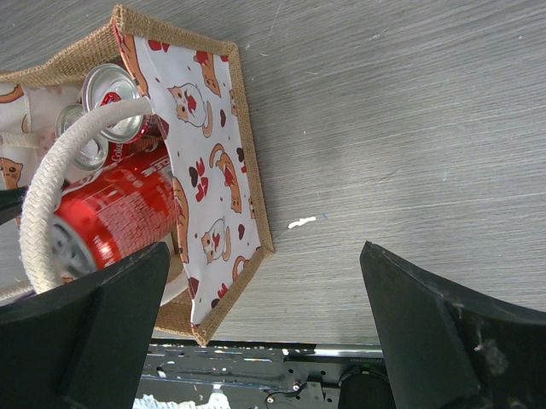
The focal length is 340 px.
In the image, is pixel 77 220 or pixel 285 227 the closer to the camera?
pixel 77 220

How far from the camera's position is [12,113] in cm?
25.1

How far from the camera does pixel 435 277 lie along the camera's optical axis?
3.96 inches

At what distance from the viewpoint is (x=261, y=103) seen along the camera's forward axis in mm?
327

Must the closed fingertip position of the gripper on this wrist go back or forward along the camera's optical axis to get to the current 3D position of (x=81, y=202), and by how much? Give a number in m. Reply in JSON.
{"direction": "forward", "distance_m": 0.048}

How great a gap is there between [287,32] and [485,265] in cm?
27.9

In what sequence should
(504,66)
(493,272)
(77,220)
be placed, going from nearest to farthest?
1. (77,220)
2. (504,66)
3. (493,272)

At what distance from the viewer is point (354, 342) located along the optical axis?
0.377 m

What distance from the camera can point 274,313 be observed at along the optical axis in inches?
15.78

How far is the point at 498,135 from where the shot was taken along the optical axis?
0.271m

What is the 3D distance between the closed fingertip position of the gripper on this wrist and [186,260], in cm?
9.5

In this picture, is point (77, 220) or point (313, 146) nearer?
point (77, 220)

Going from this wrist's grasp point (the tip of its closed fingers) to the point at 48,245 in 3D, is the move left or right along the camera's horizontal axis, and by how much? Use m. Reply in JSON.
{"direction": "left", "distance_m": 0.094}

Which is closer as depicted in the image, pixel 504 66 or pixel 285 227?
pixel 504 66

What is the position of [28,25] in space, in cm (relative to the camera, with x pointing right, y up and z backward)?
(-28.0, 21.4, -38.8)

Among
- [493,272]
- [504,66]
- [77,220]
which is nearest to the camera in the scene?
[77,220]

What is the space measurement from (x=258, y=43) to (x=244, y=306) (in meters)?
0.294

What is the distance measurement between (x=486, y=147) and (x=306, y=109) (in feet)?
0.514

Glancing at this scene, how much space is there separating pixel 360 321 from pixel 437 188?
0.165 meters

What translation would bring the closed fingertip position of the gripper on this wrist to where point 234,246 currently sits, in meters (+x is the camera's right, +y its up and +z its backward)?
(-0.028, -0.016, -0.144)

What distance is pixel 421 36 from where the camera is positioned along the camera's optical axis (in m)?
0.267

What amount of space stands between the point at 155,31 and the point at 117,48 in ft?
0.087

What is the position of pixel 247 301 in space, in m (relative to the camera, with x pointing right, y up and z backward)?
(-0.025, -0.113, -0.408)

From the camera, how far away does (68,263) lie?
19.8 centimetres

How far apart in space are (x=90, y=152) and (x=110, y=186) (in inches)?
2.90

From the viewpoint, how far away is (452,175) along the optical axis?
0.957 ft

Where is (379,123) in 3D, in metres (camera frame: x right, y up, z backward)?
(0.099, 0.076, -0.298)
